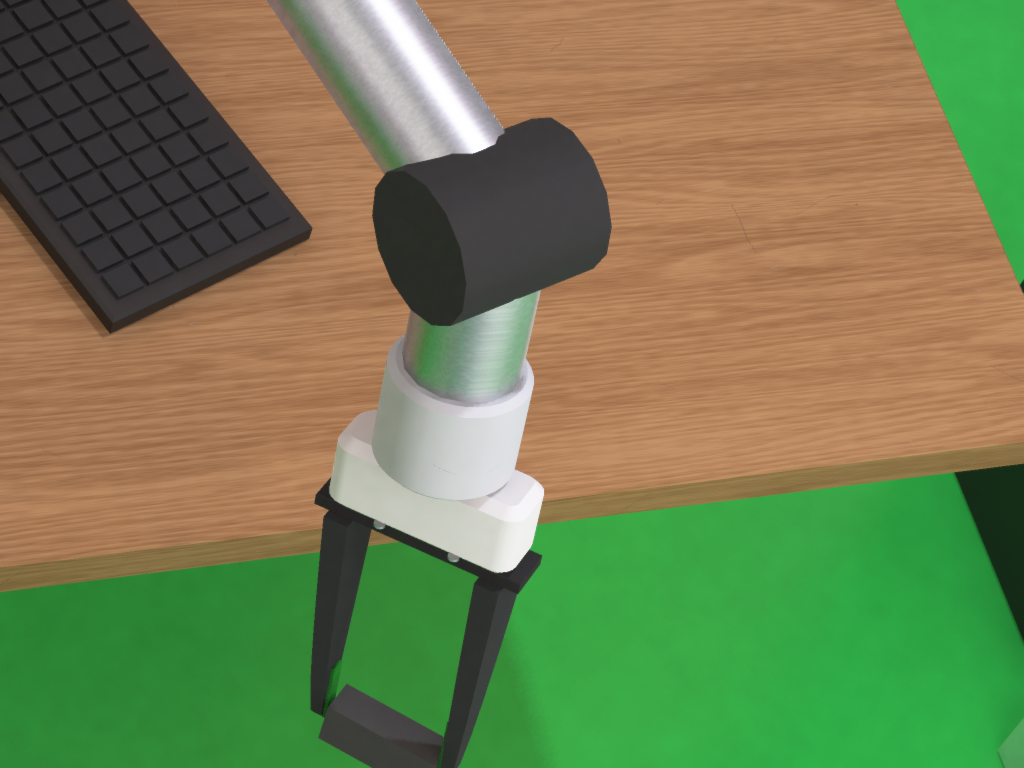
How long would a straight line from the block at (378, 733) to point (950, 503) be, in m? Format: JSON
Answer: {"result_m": 1.47}
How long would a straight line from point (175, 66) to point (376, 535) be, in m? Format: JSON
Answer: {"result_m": 0.30}
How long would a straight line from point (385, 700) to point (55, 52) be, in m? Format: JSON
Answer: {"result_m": 0.92}
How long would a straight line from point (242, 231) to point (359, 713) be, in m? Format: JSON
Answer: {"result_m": 0.38}
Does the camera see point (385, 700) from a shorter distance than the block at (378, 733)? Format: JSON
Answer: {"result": false}
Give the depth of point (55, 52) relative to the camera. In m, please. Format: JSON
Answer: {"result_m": 1.67}
